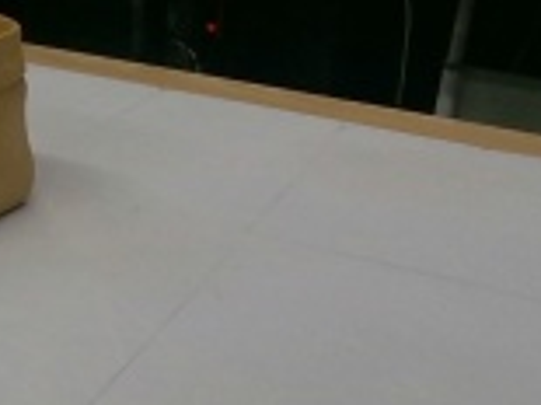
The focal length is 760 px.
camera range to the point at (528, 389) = 24.6 centimetres.
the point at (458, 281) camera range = 30.5 centimetres.
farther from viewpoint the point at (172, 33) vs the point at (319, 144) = The point at (172, 33).
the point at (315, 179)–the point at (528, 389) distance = 16.6 centimetres.
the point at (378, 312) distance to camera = 28.0 centimetres.
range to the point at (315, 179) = 38.3 centimetres.
